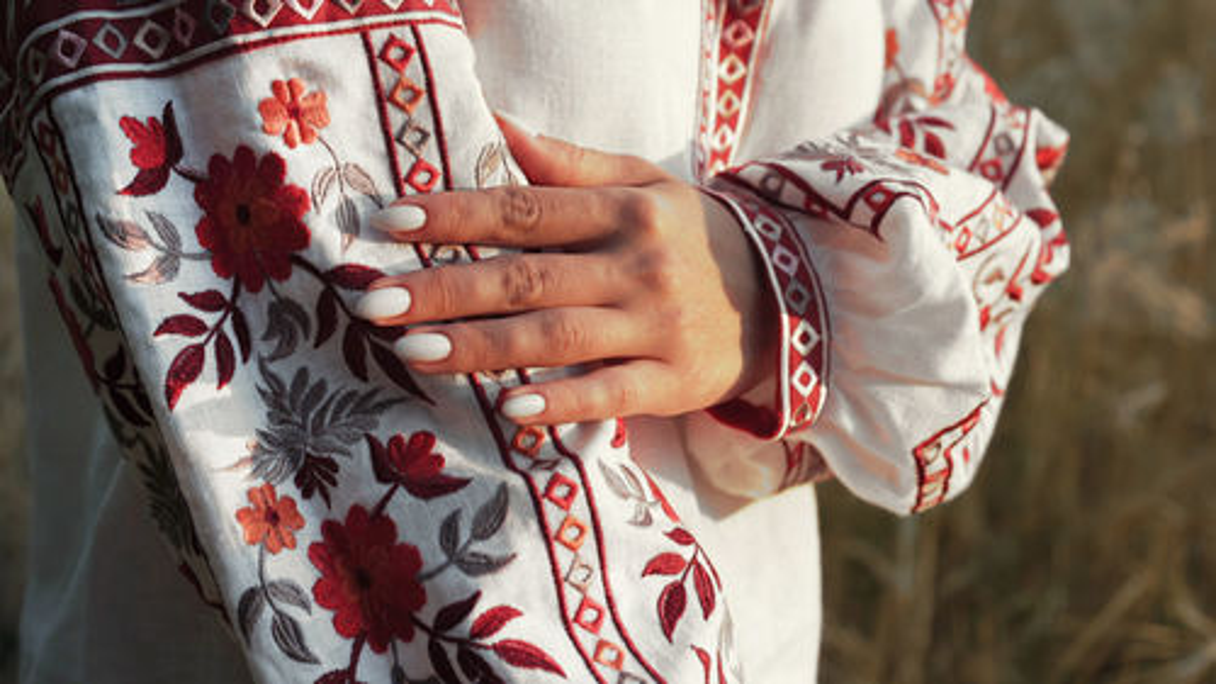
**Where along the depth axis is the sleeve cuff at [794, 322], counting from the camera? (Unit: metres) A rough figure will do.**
0.64 m

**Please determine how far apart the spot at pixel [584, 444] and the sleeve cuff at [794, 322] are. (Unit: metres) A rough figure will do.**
0.10 m

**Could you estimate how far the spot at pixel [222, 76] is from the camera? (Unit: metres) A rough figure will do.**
0.55 m

